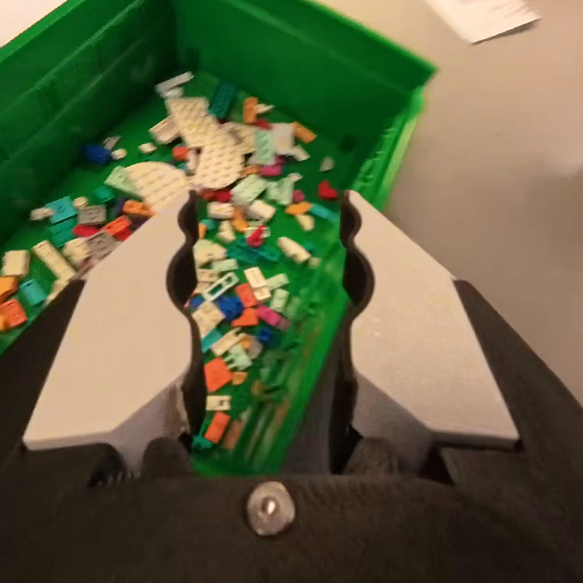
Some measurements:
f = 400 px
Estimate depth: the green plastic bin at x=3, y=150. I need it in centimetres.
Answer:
21
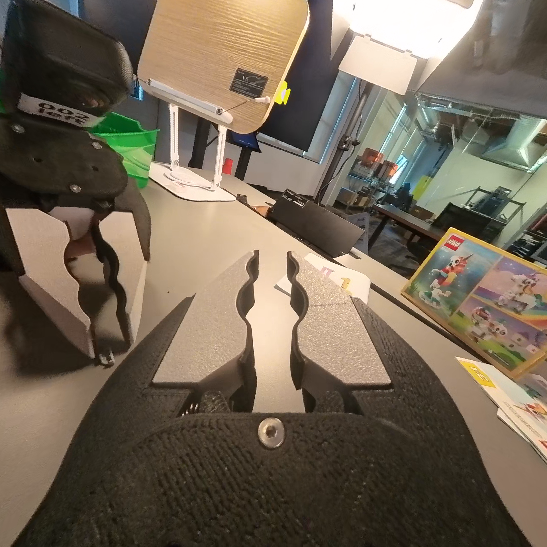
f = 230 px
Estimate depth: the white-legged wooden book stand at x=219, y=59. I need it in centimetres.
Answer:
44
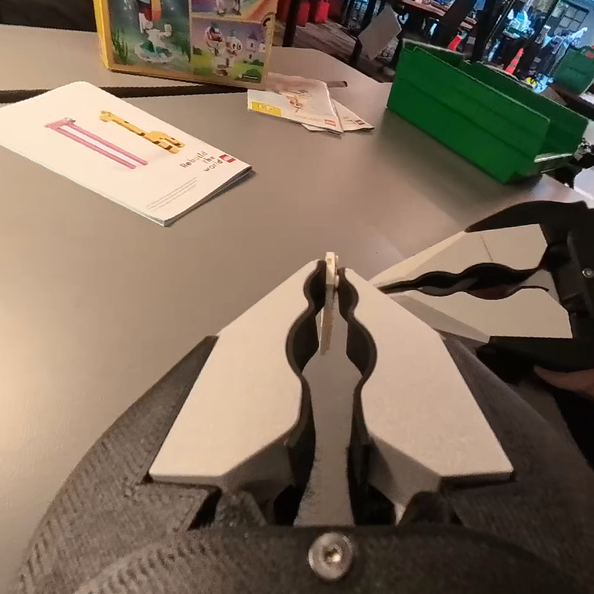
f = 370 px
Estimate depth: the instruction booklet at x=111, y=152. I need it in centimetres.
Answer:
32
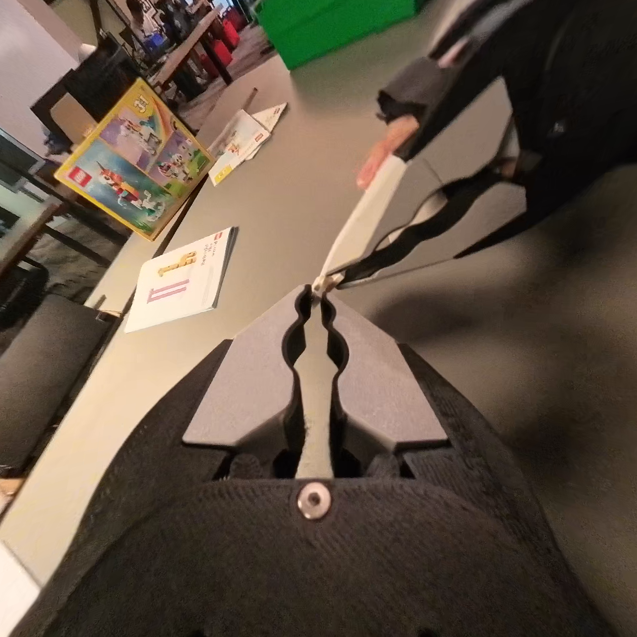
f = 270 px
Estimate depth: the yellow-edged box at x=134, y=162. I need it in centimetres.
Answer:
42
